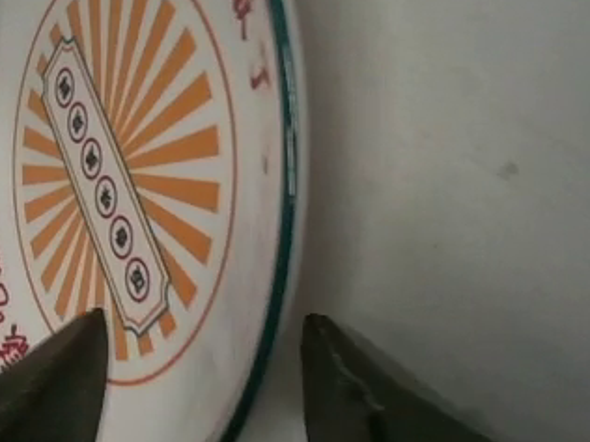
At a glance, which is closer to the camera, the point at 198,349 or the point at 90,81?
the point at 198,349

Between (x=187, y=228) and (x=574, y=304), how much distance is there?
0.094 meters

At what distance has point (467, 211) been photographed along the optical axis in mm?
129

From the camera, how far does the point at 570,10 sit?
0.115m

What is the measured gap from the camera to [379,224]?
0.142m

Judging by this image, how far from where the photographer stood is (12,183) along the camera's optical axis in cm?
25.3

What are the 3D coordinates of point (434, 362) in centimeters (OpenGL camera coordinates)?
(2.5, -2.6, -13.4)

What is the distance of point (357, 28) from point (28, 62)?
0.143 m

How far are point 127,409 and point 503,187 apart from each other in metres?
0.124

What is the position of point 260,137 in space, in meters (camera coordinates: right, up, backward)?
(-0.007, 0.017, -0.153)

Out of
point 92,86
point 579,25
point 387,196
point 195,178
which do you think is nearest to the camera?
point 579,25

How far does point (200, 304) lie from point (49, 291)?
84mm

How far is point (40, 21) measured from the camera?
23.4cm

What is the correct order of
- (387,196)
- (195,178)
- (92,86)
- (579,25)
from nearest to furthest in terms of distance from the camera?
(579,25) → (387,196) → (195,178) → (92,86)

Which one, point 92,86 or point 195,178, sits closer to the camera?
point 195,178

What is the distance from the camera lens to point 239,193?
16.2 centimetres

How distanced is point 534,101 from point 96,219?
0.443 feet

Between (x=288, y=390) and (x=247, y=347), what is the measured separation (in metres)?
0.015

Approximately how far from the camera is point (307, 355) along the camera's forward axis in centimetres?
14.8

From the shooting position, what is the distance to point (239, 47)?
0.159 meters

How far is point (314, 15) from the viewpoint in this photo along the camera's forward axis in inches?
6.01

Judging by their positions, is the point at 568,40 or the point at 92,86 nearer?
the point at 568,40

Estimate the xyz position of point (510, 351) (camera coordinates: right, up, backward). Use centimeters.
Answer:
(3.6, -2.2, -12.3)
